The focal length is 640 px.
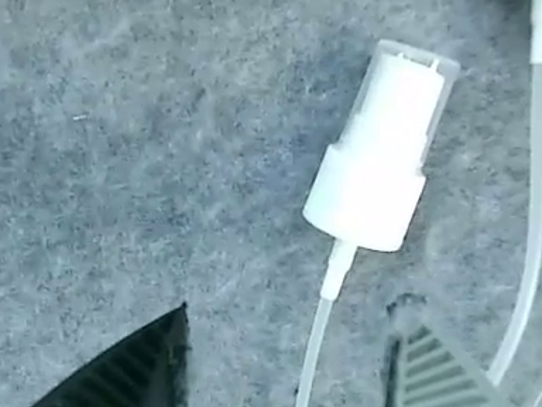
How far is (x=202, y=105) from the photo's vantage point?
14.9cm

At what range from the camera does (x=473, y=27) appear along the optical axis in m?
0.144

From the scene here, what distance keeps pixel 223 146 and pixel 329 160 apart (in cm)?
2.7

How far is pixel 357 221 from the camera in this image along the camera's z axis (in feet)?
0.449

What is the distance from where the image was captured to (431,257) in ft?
0.522

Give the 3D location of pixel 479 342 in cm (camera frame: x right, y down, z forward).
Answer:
(5.2, 3.5, 16.5)

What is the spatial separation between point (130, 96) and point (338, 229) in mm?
57

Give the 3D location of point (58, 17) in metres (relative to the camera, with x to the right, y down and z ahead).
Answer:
(-0.048, -0.042, 0.143)

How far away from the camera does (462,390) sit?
108 millimetres

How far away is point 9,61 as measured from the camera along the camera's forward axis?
0.479ft

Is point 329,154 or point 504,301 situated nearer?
point 329,154

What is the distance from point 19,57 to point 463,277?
11.8 centimetres

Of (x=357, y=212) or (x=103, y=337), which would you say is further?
(x=103, y=337)

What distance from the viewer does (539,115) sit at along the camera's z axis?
0.464 feet

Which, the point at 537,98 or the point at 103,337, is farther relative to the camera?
the point at 103,337

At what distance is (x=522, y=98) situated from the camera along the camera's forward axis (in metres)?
0.148

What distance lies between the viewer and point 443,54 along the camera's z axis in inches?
5.74

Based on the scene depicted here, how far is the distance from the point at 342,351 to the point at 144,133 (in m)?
0.075

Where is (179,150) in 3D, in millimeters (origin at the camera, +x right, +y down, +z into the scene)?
(-22, -13, 152)

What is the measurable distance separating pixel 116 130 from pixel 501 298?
4.02 inches

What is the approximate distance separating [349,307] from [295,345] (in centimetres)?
1.7
